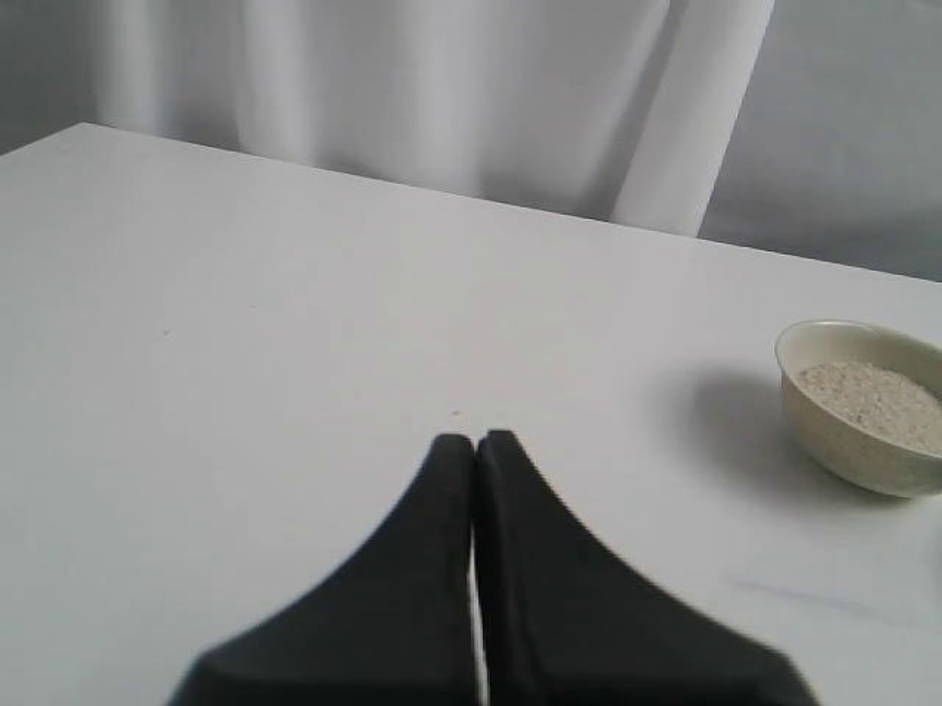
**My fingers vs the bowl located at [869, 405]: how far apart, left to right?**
22.6 centimetres right

